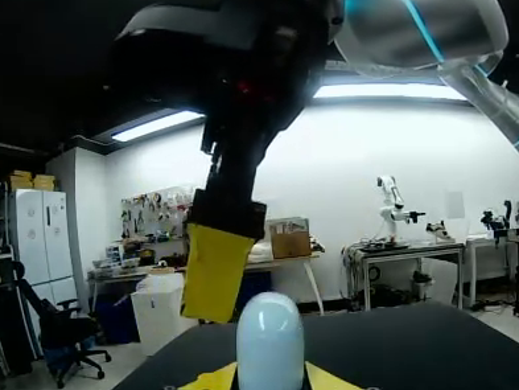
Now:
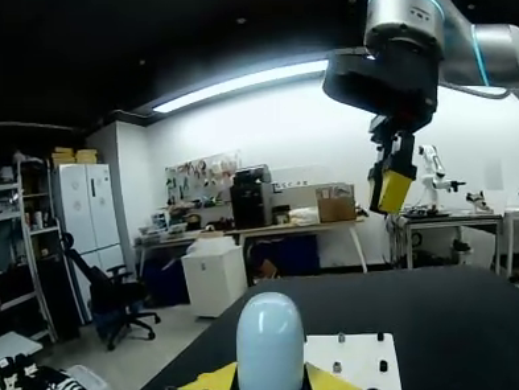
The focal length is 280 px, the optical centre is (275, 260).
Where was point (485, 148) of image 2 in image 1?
[445, 177]
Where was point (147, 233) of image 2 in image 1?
[100, 266]
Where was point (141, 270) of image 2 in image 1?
[94, 305]
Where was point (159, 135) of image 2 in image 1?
[116, 165]
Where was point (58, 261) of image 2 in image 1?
[11, 290]
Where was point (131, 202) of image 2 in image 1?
[85, 234]
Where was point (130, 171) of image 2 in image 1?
[86, 200]
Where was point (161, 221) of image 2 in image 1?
[115, 254]
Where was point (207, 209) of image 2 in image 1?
[161, 244]
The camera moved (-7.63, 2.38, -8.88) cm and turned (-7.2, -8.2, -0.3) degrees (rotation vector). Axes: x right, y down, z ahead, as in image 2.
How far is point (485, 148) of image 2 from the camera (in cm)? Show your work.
Same point in image 1: (445, 177)
Lens distortion: too large to triangulate
Depth: about 245.1 cm
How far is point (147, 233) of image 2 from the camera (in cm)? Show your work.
Same point in image 1: (100, 266)
Lens distortion: too large to triangulate
Depth: about 336.7 cm
